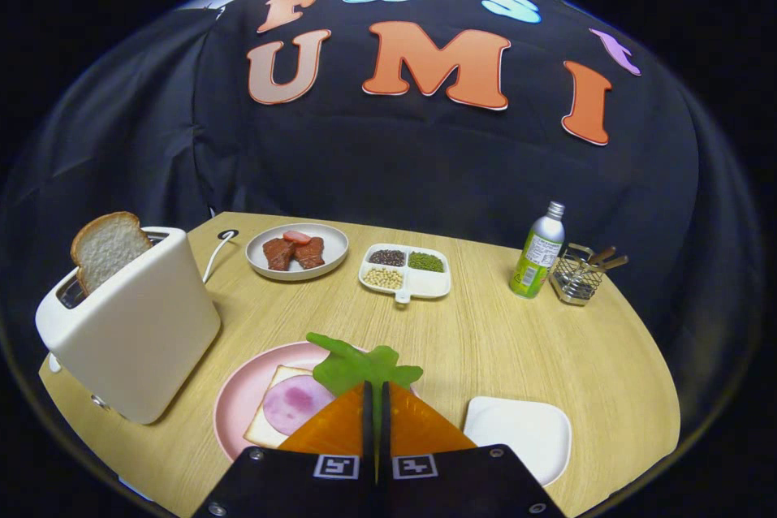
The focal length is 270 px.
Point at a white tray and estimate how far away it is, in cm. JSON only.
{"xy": [426, 285], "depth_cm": 43.5}
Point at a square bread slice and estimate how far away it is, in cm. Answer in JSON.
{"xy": [261, 433], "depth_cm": 17.8}
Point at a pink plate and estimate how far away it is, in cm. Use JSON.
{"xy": [243, 390], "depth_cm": 22.4}
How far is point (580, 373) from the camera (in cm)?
27.9
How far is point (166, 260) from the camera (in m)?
0.20
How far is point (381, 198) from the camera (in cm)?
71.3
